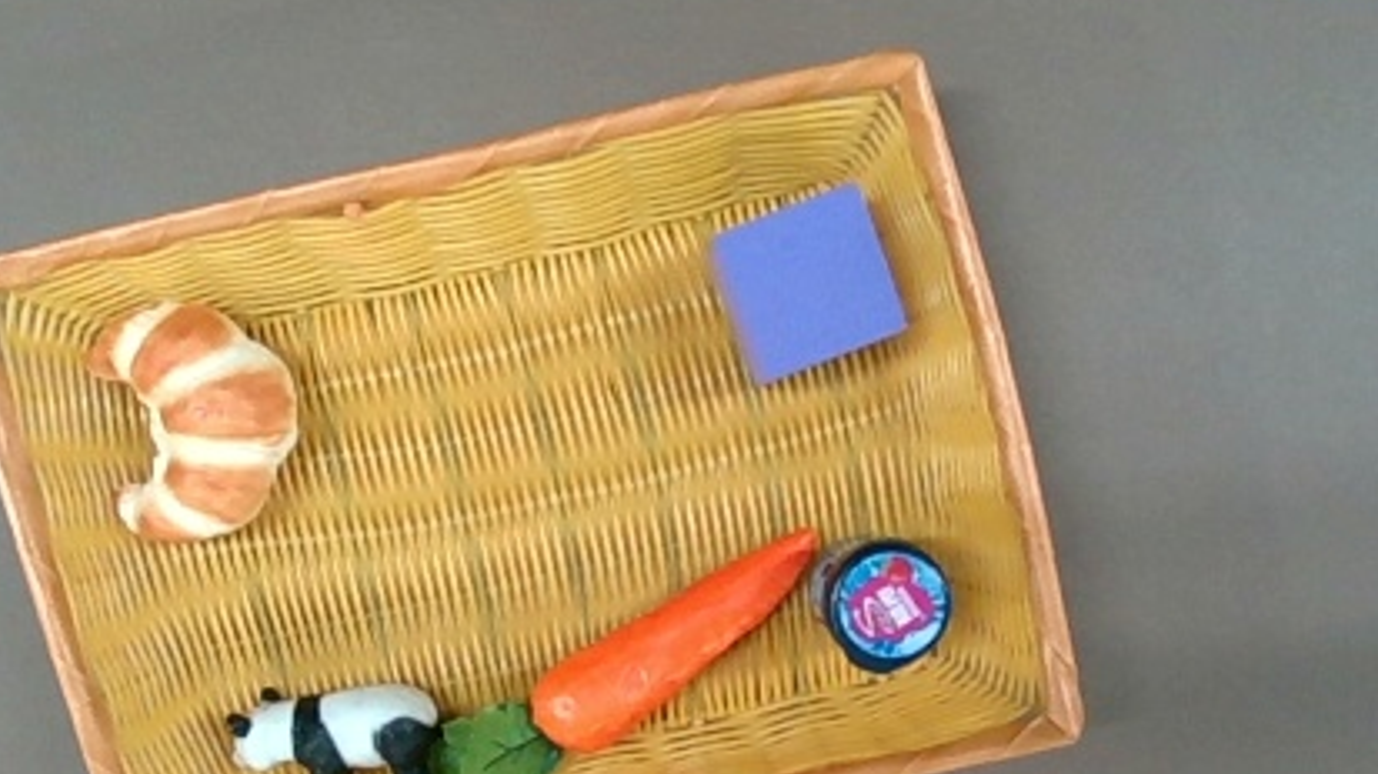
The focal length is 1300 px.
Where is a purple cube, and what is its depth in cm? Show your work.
Location: (802, 271)
Opposite edges: (731, 312), (881, 256)
Apparent span = √((881 - 731)² + (312 - 256)²) = 160 px
Physical span ≈ 6.2 cm
Depth = focal length × physical span / apparent span = 1300 × 6.2 / 160 = 50.4 cm
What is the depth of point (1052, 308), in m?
0.572
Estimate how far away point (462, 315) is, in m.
0.566
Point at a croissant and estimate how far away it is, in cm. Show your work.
Location: (215, 388)
Opposite edges: (177, 304), (223, 533)
Apparent span = √((223 - 177)² + (533 - 304)²) = 234 px
Physical span ≈ 9.5 cm
Depth = focal length × physical span / apparent span = 1300 × 9.5 / 234 = 52.8 cm
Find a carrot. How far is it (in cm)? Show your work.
Location: (608, 685)
Opposite edges: (544, 730), (817, 549)
Apparent span = √((817 - 544)² + (730 - 549)²) = 328 px
Physical span ≈ 13.8 cm
Depth = focal length × physical span / apparent span = 1300 × 13.8 / 328 = 54.7 cm
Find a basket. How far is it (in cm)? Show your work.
Location: (542, 438)
Opposite edges: (40, 613), (1012, 387)
Apparent span = √((1012 - 40)² + (613 - 387)²) = 998 px
Physical span ≈ 39.5 cm
Depth = focal length × physical span / apparent span = 1300 × 39.5 / 998 = 51.5 cm
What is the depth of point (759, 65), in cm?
56.3
